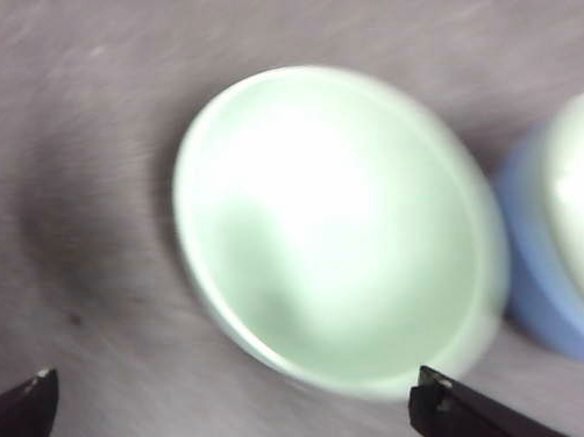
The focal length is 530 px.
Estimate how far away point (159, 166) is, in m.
0.260
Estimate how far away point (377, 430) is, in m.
0.248
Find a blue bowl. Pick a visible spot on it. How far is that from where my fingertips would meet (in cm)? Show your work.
Where the fingertips would meet: at (237, 386), depth ≈ 13.3 cm
Blue bowl: at (546, 302), depth ≈ 24.7 cm
Ahead = object depth − fingertip depth = 24.7 − 13.3 = 11.4 cm
Right of the fingertips ≈ 14.4 cm
Down from the fingertips ≈ -1.6 cm
Straight-line distance = √(ahead² + right² + down²) = √(11.4² + 14.4² + (-1.6)²) = 18.4 cm
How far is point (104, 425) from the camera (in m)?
0.215
